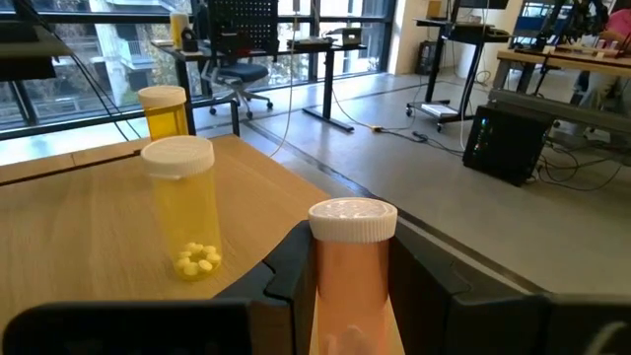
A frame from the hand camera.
(1) Please work out how wide the yellow medicine bottle near 178,157 is. (in millimetres)
Solution: 24 mm.
(2) In this image, which is closer: the yellow medicine bottle near 178,157 or the pink bottle near 353,222?
Solution: The pink bottle.
(3) Next: overall length of the yellow medicine bottle near 178,157. (in millimetres)
Solution: 64 mm.
